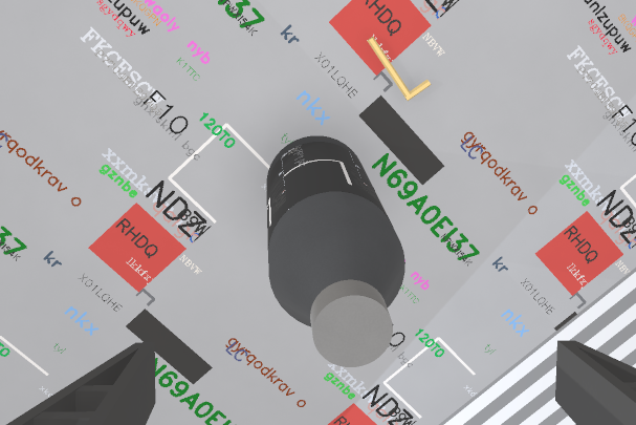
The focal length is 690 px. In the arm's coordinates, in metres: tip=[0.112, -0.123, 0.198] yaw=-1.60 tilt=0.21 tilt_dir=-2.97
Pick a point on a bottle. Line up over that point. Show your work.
Bottle: at (332, 250)
Where the gripper would land: (293, 101)
Error right in the picture ≈ 0.009 m
Error up in the picture ≈ -0.033 m
Picture right, in the arm's axes = (cos(yaw), sin(yaw)) = (cos(-1.60), sin(-1.60)) = (-0.029, -1.000)
Picture up, in the arm's axes = (-sin(yaw), cos(yaw)) = (1.000, -0.029)
Move = error right · picture right + error up · picture up = 0.009 · (-0.029, -1.000) + (-0.033) · (1.000, -0.029) = (-0.033, -0.008) m
Target = tip + move = (0.112, -0.123) + (-0.033, -0.008) = (0.079, -0.131) m
Length of the move = √((-0.033)² + (-0.008)²) = 0.034 m
Lined up to begin with (within 0.02 m)? 0.034 ≥ 0.02, so no
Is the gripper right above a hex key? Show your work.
Hex key: at (394, 72)
Where the gripper would land: (293, 101)
Error right in the picture ≈ 0.060 m
Error up in the picture ≈ 0.018 m
Picture right, in the arm's axes = (cos(yaw), sin(yaw)) = (cos(-1.60), sin(-1.60)) = (-0.029, -1.000)
Picture up, in the arm's axes = (-sin(yaw), cos(yaw)) = (1.000, -0.029)
Move = error right · picture right + error up · picture up = 0.060 · (-0.029, -1.000) + 0.018 · (1.000, -0.029) = (0.016, -0.061) m
Target = tip + move = (0.112, -0.123) + (0.016, -0.061) = (0.128, -0.184) m
Length of the move = √(0.016² + (-0.061)²) = 0.063 m
Lined up (within 0.02 m)? 0.063 ≥ 0.02, so no
